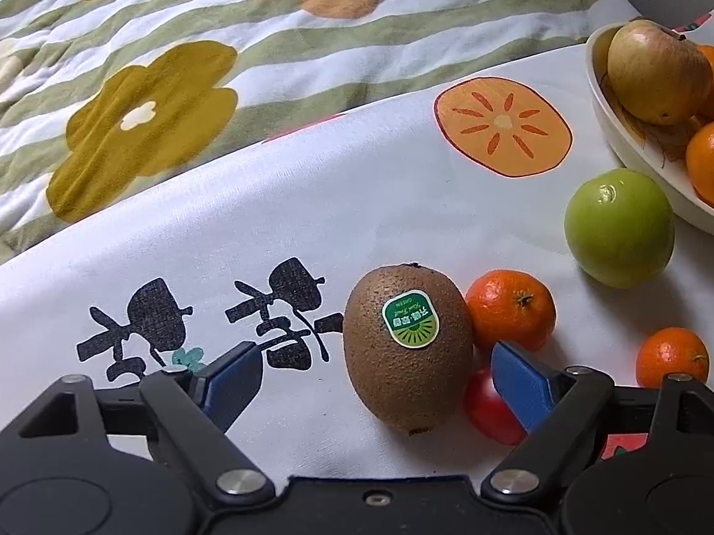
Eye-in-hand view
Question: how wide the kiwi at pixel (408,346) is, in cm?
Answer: In reality, the kiwi at pixel (408,346) is 4.7 centimeters wide.

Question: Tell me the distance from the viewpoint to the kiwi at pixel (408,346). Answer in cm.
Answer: Looking through the camera, the kiwi at pixel (408,346) is about 15.7 centimeters away.

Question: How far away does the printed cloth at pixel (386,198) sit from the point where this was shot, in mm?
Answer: The printed cloth at pixel (386,198) sits 232 millimeters from the camera.

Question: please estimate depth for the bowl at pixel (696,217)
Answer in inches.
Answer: The camera is separated from the bowl at pixel (696,217) by 8.2 inches.

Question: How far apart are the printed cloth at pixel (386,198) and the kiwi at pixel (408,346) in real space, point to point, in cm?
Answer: The printed cloth at pixel (386,198) and the kiwi at pixel (408,346) sit about 9.5 centimeters from each other.

